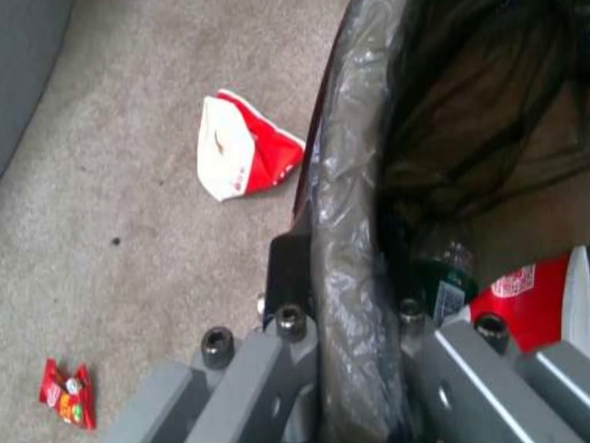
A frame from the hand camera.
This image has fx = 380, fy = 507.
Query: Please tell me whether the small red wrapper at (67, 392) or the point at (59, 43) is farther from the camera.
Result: the point at (59, 43)
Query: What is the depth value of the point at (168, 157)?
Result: Depth: 56.6 centimetres.
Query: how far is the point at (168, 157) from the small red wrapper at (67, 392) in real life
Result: About 26.6 centimetres.
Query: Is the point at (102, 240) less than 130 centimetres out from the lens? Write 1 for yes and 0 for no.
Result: 1
